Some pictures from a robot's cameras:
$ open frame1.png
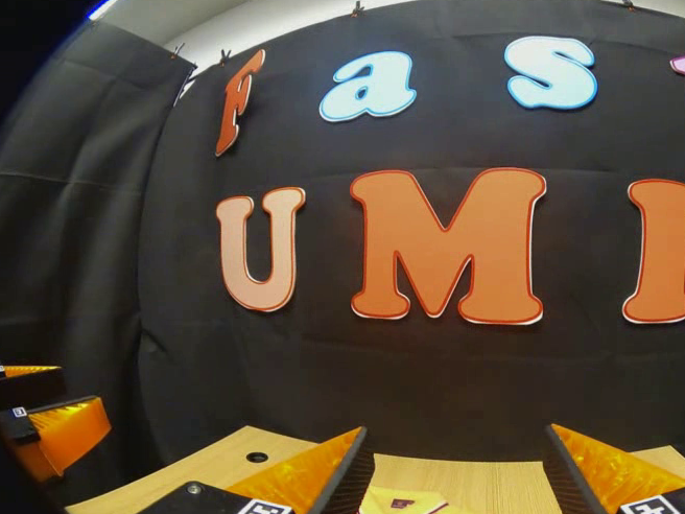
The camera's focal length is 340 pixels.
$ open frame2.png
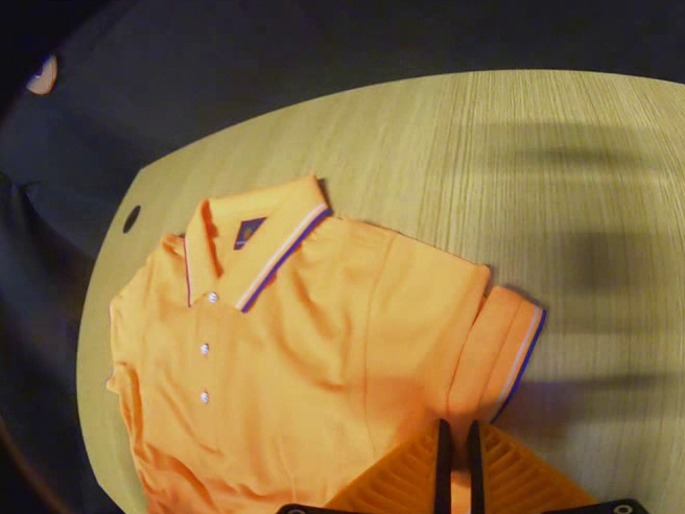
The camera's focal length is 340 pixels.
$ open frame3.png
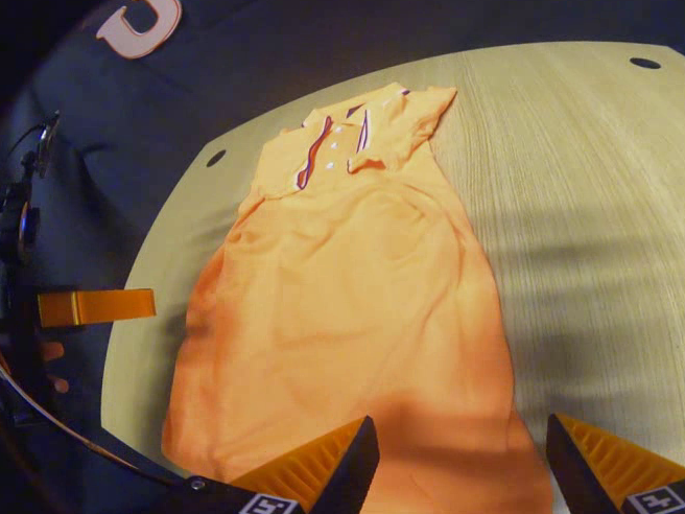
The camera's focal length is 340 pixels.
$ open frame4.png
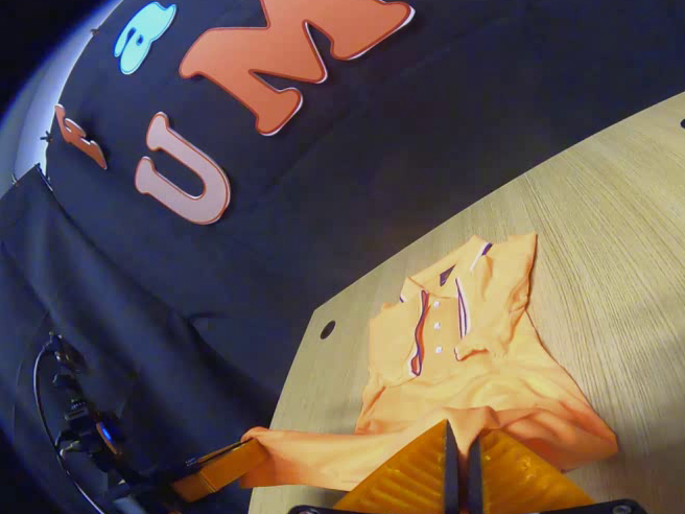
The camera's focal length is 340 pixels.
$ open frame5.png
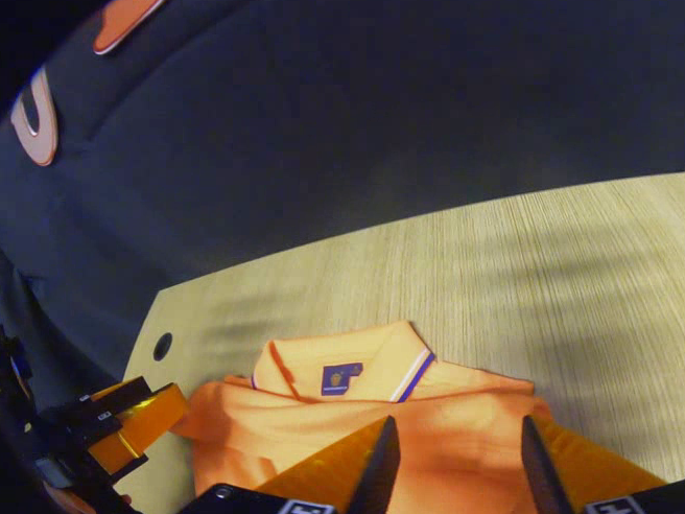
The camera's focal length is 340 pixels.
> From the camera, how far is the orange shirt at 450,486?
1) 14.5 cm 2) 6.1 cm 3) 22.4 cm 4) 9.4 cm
1)
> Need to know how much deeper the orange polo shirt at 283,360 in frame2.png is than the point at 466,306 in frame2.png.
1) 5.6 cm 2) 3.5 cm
1)
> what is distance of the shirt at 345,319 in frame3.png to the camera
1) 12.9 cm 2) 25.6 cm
2)
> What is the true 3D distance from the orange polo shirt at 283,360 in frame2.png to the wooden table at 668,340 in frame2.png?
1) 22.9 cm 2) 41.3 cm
1)
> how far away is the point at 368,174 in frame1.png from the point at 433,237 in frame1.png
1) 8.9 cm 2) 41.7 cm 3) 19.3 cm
3)
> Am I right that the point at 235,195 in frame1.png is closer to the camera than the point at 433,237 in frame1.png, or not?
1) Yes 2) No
2)
